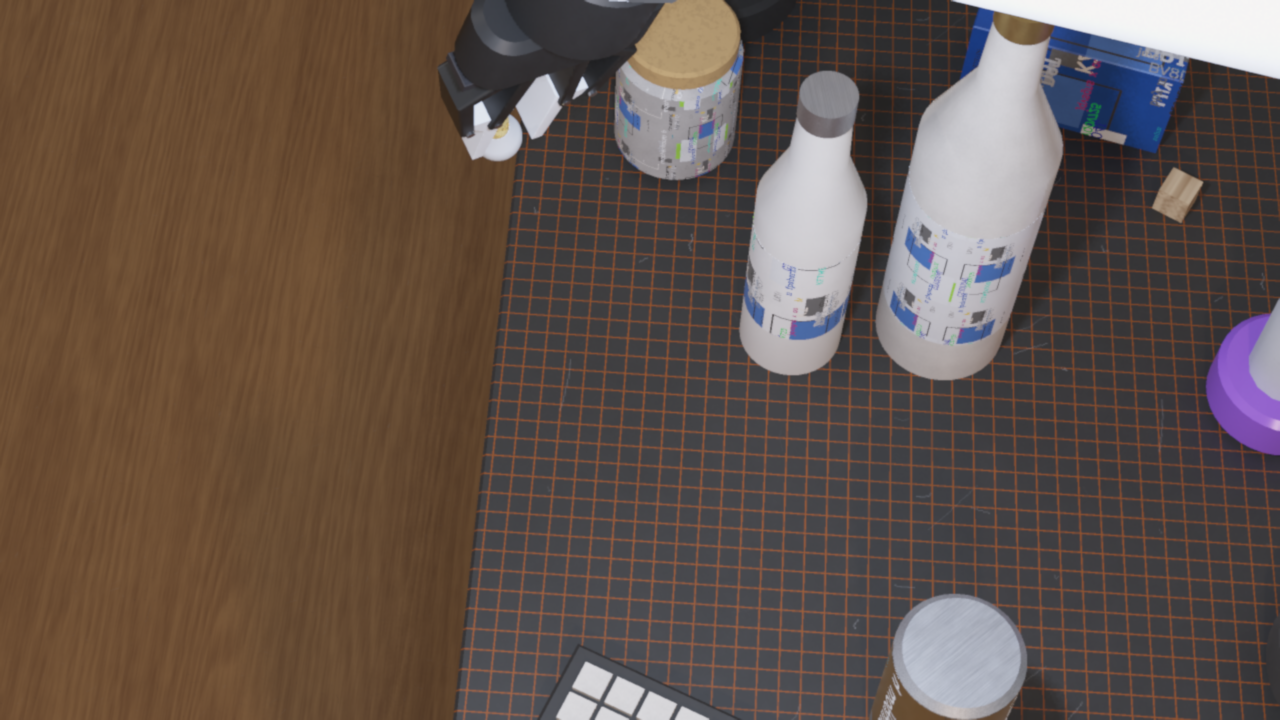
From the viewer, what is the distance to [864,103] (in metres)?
1.397

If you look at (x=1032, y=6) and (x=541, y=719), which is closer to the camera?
(x=1032, y=6)

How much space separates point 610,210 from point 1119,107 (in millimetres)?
320

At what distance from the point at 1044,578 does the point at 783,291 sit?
0.218 meters

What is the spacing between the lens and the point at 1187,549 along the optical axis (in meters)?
1.244

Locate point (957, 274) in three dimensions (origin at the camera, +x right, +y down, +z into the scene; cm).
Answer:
(17.3, -4.7, 119.8)

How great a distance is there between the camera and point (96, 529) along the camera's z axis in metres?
2.254

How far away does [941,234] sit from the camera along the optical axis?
1.175 m

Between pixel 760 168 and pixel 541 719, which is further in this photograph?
pixel 760 168

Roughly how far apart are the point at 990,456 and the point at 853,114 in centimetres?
25.8

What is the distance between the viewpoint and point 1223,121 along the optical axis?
139.8 cm

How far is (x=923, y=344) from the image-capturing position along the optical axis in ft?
4.159

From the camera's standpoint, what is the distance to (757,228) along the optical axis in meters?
1.199

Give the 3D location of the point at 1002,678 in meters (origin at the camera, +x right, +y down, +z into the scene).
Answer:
(0.176, 0.155, 1.070)

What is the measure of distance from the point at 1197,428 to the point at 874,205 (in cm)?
23.7

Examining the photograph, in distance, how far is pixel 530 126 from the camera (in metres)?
1.113

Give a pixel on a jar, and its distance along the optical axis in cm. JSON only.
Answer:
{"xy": [681, 91], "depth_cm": 128.6}

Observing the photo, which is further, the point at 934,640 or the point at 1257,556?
the point at 1257,556
